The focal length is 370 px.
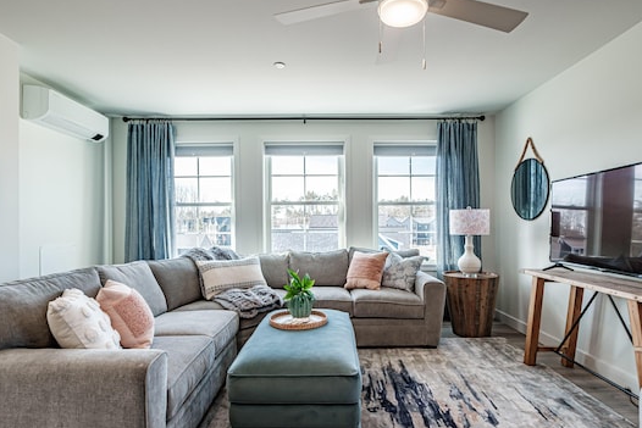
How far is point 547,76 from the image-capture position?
341 cm

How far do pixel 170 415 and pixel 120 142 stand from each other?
12.6 feet

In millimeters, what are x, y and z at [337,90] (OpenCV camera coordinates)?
(161, -1210, 3722)

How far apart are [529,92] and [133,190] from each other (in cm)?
445

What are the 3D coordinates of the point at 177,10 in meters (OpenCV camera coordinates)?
(-0.88, -1.24, 2.32)

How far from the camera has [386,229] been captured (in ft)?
15.3

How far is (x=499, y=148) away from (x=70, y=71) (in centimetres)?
447

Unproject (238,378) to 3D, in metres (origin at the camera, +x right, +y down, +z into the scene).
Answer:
(-0.40, 0.79, 1.78)

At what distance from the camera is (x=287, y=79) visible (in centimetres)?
343

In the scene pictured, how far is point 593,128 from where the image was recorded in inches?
116

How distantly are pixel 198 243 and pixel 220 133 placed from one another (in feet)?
4.55

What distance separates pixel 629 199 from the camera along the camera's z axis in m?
2.29

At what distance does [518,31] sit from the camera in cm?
259

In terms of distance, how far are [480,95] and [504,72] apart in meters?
0.62

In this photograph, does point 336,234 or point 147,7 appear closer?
point 147,7

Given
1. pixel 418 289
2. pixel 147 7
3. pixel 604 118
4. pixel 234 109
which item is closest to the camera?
pixel 147 7

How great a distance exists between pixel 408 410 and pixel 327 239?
2623mm

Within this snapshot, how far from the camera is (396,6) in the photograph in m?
1.63

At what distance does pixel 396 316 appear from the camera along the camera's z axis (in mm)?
3429

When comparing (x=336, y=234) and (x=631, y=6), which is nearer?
(x=631, y=6)

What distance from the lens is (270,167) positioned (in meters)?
4.69

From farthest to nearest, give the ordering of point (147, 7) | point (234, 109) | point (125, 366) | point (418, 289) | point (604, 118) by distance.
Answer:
point (234, 109) → point (418, 289) → point (604, 118) → point (147, 7) → point (125, 366)

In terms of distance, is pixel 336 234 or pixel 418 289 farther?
pixel 336 234
